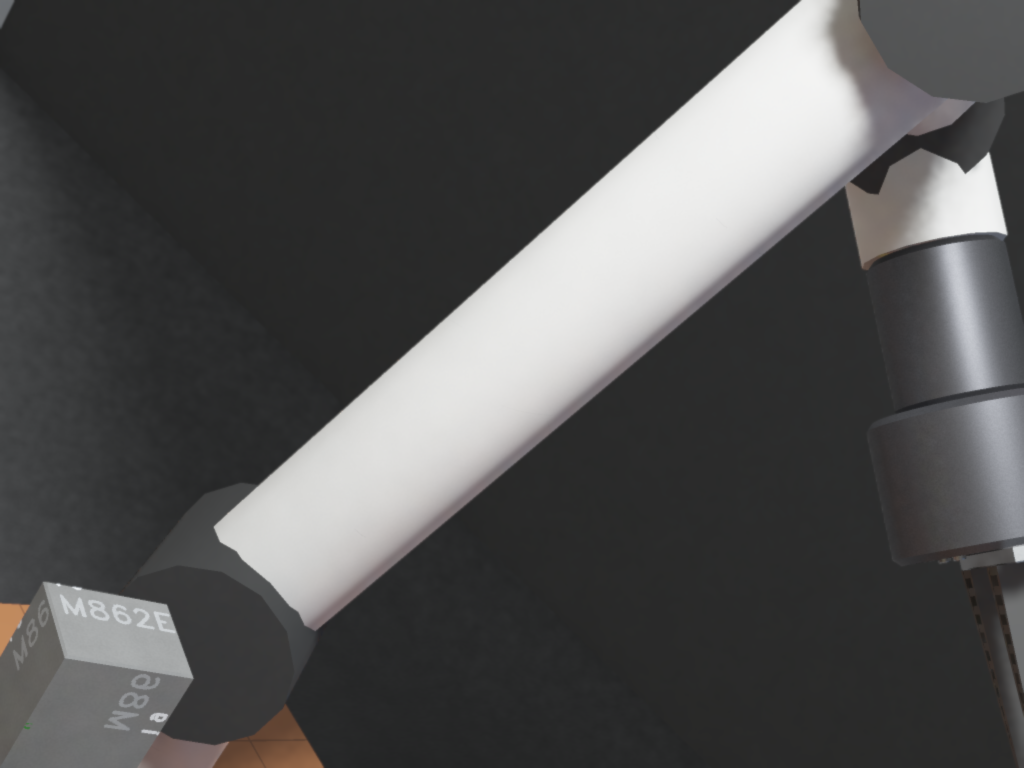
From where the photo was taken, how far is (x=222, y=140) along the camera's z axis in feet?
11.844

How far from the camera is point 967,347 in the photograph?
658mm

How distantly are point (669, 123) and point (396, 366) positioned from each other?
135 millimetres

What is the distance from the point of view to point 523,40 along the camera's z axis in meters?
3.222

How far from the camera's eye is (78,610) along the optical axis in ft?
1.843

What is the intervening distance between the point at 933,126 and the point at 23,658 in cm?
38.4

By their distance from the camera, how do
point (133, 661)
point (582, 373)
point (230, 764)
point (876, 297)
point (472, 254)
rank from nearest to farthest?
point (133, 661)
point (582, 373)
point (876, 297)
point (230, 764)
point (472, 254)

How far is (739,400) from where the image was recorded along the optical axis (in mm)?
3015

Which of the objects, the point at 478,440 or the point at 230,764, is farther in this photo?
the point at 230,764

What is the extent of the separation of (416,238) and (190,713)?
2738 millimetres

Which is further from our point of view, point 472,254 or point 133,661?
point 472,254

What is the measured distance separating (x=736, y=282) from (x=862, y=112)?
246.8cm

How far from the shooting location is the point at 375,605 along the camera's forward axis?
2.888 m

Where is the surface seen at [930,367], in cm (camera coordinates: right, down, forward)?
(16.1, -0.6, 66.2)

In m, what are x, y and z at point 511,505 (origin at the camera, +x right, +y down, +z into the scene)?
(-0.001, 0.230, 3.266)

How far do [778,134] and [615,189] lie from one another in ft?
0.198

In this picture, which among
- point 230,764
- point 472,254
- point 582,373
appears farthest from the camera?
point 472,254

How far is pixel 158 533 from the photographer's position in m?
2.705

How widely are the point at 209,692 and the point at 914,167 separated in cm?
33.7

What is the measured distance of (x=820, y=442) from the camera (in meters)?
2.939

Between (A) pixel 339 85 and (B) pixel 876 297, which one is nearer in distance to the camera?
(B) pixel 876 297

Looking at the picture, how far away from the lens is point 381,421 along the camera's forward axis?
2.053ft

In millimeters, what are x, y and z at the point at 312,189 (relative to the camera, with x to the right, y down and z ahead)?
(-404, -394, 3491)
